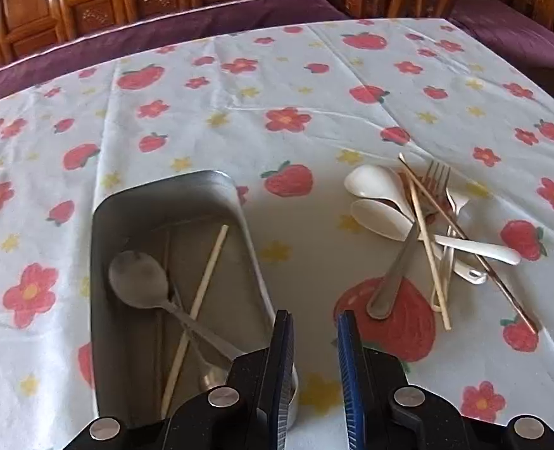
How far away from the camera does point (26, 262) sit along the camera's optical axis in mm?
336

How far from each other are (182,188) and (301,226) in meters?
0.110

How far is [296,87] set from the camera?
1.677 ft

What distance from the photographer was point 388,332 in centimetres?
27.6

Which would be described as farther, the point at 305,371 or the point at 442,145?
the point at 442,145

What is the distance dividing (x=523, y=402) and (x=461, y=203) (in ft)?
0.613

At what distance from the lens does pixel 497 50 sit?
33.38 inches

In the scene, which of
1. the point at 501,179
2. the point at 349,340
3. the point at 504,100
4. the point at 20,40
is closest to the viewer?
the point at 349,340

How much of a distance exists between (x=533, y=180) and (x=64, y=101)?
0.682 m

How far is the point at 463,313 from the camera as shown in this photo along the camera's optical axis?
27.9 centimetres

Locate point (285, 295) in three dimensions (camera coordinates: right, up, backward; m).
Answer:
(0.006, -0.056, -0.303)

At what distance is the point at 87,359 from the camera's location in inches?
10.67

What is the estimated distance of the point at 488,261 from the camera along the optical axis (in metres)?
0.310

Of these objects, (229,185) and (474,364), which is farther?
(229,185)

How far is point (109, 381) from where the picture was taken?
22.5cm

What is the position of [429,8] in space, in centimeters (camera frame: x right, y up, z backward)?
(39.9, 59.1, -87.9)

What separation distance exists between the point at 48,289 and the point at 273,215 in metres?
0.227

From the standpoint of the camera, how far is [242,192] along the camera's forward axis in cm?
38.1

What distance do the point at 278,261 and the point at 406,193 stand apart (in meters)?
0.146

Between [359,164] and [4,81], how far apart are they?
114.6 centimetres

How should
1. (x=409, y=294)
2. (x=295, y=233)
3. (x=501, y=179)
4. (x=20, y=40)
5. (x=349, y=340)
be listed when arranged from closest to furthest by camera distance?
(x=349, y=340)
(x=409, y=294)
(x=295, y=233)
(x=501, y=179)
(x=20, y=40)

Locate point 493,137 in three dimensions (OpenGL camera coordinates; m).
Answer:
(0.270, 0.112, -0.428)

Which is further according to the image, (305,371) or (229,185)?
(229,185)
